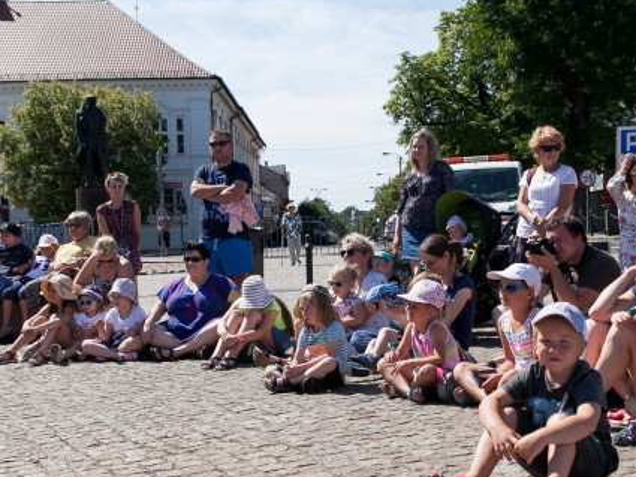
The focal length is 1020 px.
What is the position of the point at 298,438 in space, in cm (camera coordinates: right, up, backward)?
(-11, -118, -594)

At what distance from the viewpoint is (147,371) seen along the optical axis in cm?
919

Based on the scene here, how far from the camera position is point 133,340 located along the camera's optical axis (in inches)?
395

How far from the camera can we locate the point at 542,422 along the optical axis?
4376mm

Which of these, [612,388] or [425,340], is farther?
[425,340]

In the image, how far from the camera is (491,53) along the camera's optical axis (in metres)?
42.9

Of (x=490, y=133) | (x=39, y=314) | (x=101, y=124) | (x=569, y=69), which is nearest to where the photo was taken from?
(x=39, y=314)

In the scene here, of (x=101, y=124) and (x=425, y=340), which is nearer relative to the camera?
(x=425, y=340)

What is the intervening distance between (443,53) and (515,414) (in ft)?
148

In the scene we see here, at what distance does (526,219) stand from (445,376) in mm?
2498

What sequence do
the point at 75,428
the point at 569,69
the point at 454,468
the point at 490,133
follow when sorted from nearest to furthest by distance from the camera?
the point at 454,468 < the point at 75,428 < the point at 569,69 < the point at 490,133

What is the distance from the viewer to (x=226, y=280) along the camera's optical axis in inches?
407

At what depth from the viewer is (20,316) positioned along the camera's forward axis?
39.0ft

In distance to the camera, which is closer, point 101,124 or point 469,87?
point 101,124

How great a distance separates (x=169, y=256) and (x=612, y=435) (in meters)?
43.3

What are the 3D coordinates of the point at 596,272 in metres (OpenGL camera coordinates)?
(1.82, -0.23, -6.62)

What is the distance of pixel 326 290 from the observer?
790cm

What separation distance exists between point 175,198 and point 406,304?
5313cm

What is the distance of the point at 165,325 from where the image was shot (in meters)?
10.2

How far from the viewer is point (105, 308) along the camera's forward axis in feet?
34.3

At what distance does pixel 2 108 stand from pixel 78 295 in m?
54.3

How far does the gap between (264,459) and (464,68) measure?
4355cm

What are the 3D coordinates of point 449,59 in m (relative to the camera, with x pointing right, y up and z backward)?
(6.10, 8.23, -47.84)
